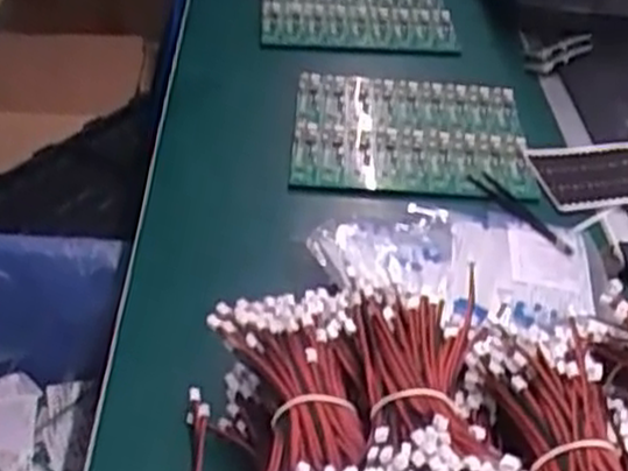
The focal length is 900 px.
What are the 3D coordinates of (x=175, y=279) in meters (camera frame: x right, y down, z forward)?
(-0.094, 0.030, 0.631)

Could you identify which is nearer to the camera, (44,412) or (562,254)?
(562,254)

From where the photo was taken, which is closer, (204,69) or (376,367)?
(376,367)

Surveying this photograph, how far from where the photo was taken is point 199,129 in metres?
0.792

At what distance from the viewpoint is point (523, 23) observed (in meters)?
0.968

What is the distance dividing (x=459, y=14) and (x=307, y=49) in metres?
0.214

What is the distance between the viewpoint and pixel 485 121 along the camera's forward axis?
78.8 centimetres

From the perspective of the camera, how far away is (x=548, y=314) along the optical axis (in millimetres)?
580

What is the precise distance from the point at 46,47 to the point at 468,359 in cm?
148.3

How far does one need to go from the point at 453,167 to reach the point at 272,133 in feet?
0.509

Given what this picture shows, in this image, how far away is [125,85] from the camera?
1.758 meters

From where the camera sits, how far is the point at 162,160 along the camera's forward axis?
0.765 m

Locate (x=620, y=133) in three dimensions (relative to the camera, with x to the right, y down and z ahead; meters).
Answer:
(0.277, -0.093, 0.789)

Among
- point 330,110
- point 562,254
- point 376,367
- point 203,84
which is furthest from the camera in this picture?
point 203,84

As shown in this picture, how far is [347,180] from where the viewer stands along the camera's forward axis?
718 millimetres

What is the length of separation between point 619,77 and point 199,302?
0.476m

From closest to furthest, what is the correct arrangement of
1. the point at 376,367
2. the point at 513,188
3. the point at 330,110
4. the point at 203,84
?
1. the point at 376,367
2. the point at 513,188
3. the point at 330,110
4. the point at 203,84

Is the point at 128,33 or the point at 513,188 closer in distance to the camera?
the point at 513,188

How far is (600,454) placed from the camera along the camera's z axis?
39.3cm

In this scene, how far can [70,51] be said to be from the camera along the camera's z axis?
1.747 meters

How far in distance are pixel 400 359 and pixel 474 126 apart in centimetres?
38.5

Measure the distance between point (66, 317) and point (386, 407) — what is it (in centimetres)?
52.4

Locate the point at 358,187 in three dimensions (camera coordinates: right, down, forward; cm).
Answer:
(3.6, -3.8, 71.4)
